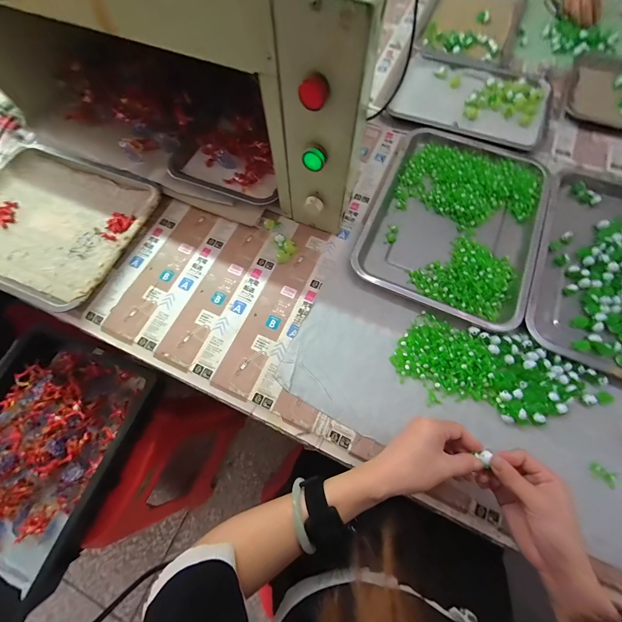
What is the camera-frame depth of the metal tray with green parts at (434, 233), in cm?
46.1
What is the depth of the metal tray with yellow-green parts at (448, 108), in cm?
55.0
